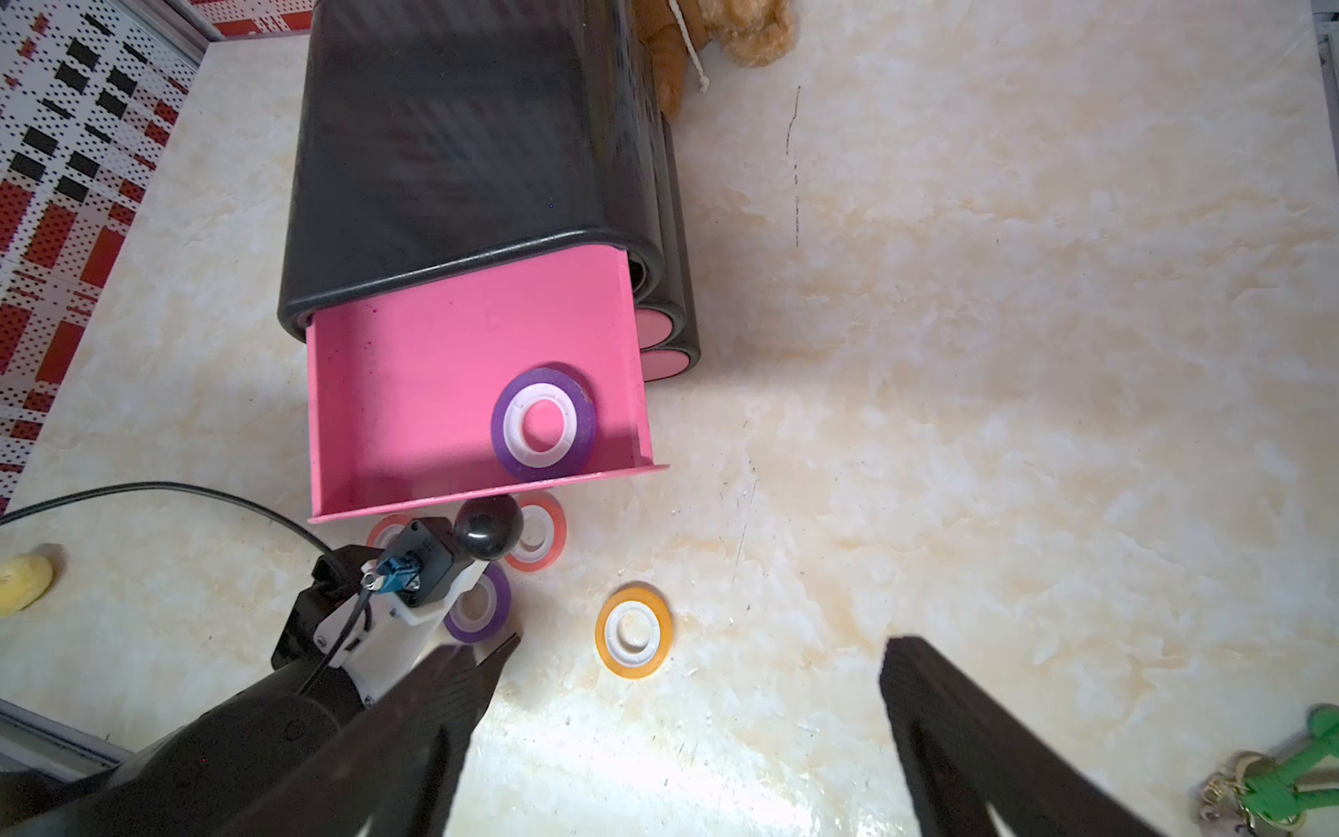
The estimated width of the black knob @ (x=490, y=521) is 30 mm.
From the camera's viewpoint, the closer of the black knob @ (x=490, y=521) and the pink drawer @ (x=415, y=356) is the black knob.
